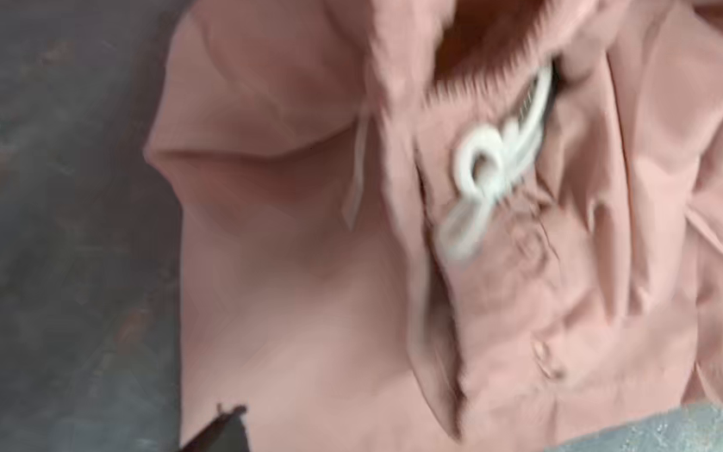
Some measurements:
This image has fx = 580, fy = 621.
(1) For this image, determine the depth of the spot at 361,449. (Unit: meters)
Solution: Its depth is about 0.295 m.
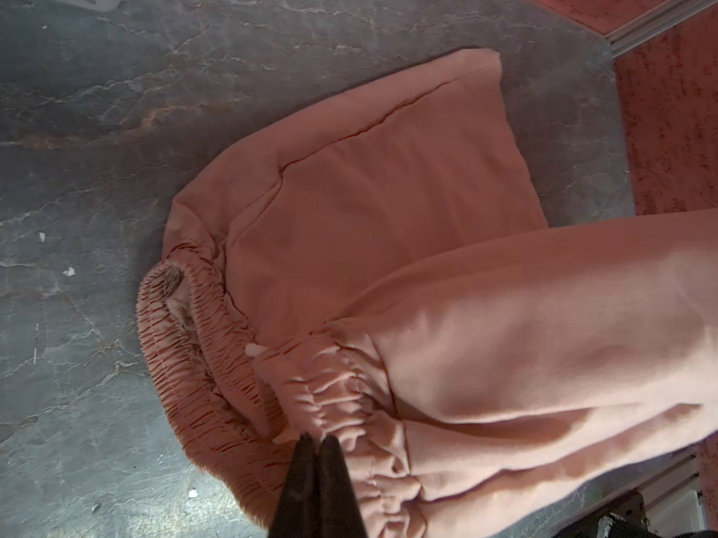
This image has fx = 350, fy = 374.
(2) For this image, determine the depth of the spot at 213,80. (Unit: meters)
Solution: Its depth is about 0.304 m.
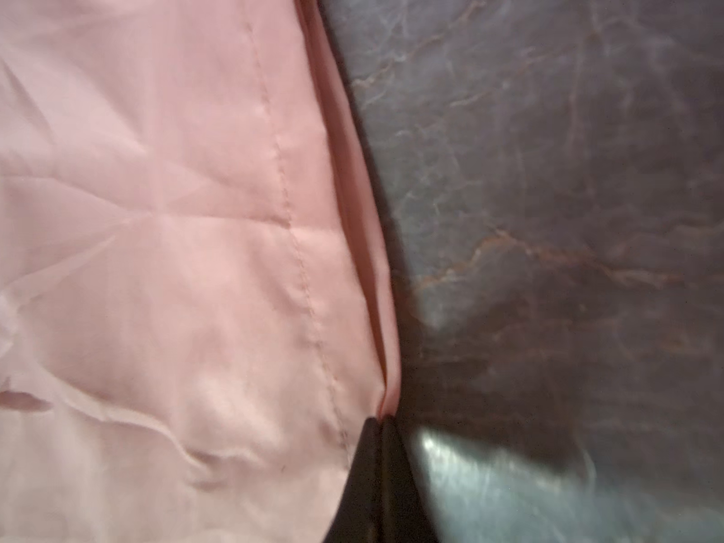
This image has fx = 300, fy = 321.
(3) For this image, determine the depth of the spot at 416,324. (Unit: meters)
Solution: Its depth is about 0.102 m.
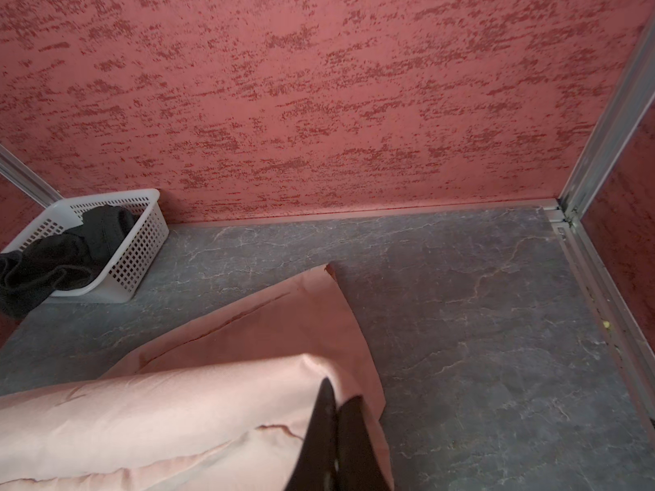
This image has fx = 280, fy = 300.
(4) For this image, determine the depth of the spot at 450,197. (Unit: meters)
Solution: Its depth is about 0.562 m.
